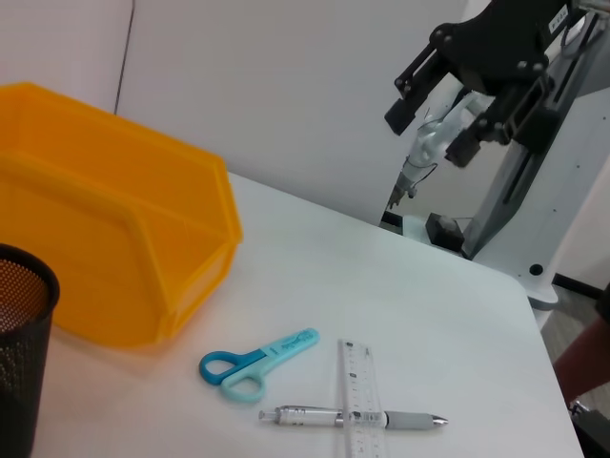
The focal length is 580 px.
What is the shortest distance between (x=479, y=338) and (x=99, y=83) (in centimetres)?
55.7

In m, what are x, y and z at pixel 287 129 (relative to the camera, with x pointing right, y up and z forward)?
(-0.016, 0.140, 0.796)

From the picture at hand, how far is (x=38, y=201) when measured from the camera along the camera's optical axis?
1.210 feet

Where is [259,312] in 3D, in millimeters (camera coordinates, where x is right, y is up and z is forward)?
(-35, -72, 513)

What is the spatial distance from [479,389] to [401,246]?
10.46 inches

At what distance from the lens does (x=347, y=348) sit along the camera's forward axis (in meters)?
0.50

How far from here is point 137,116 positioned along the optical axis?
830 mm

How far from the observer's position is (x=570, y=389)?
1384 millimetres

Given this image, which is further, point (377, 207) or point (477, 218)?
point (477, 218)

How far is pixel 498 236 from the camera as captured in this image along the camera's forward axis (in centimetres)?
202.8

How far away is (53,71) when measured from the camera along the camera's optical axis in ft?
2.10

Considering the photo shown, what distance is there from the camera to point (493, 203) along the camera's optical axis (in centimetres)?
209.7

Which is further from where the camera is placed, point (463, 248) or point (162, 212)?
point (463, 248)

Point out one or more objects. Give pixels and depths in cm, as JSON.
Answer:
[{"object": "pale wall", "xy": [286, 76], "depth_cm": 76.9}]

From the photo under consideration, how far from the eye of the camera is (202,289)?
443 millimetres

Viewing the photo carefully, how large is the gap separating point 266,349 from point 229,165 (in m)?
0.43

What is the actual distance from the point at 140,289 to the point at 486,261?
6.122 ft

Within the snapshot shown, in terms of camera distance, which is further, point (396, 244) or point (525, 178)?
point (525, 178)
